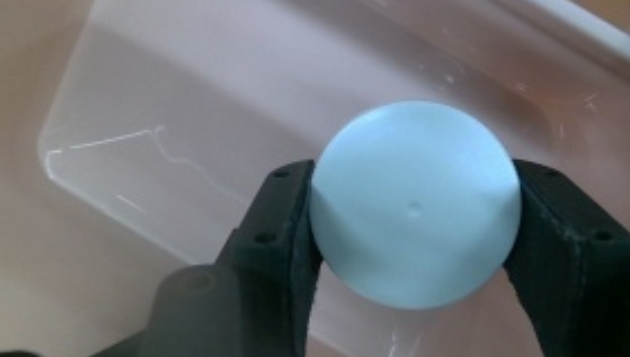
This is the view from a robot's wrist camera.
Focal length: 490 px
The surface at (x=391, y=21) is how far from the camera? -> 19.9 cm.
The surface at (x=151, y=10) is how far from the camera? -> 21.9 cm.
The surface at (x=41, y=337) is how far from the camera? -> 17.3 cm.
